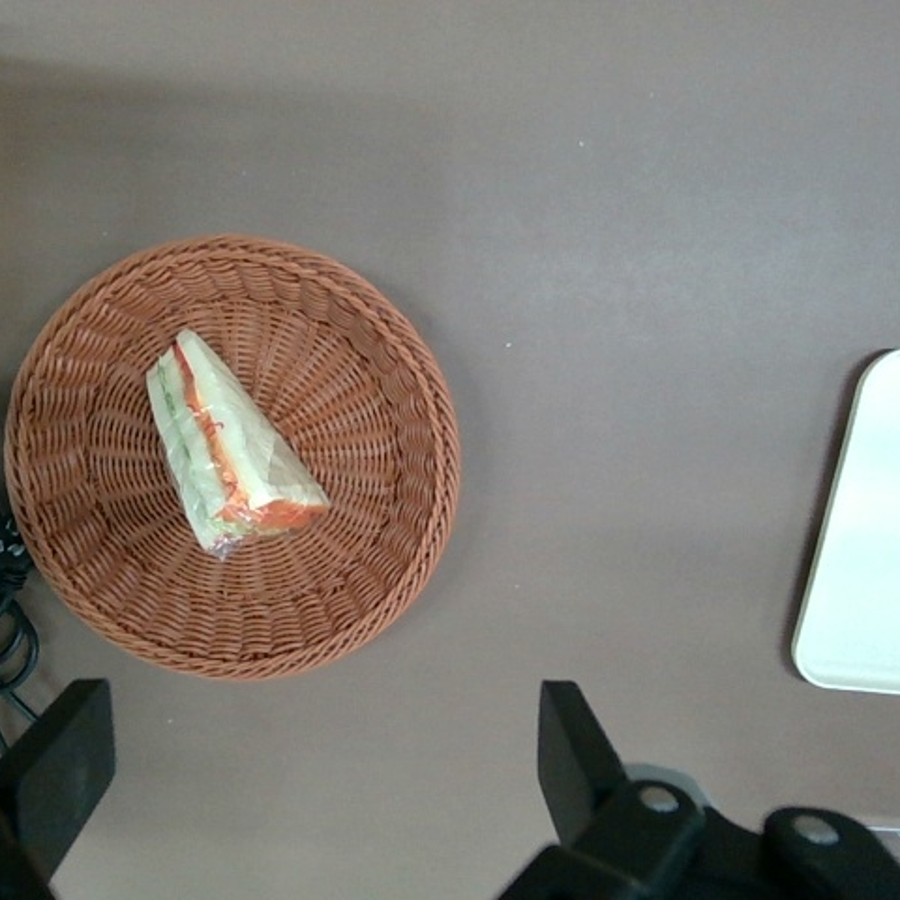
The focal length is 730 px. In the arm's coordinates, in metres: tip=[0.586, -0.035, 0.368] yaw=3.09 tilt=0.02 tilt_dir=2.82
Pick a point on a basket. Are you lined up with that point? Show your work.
Basket: at (332, 364)
Spot straight below the gripper: (355, 449)
Error right in the image ≈ -0.014 m
Error up in the image ≈ 0.059 m
Image right, in the arm's axes = (cos(yaw), sin(yaw)) = (cos(3.09), sin(3.09)) = (-0.999, 0.052)
Image up, in the arm's axes = (-sin(yaw), cos(yaw)) = (-0.052, -0.999)
Move = error right * image right + error up * image up = -0.014 * (-0.999, 0.052) + 0.059 * (-0.052, -0.999) = (0.011, -0.060) m
New position = tip + move = (0.586, -0.035) + (0.011, -0.060) = (0.597, -0.095) m
Distance to move = sqrt(0.011^2 + (-0.060)^2) = 0.061 m
Lined up (within 0.02 m)? 0.061 >= 0.02, so no
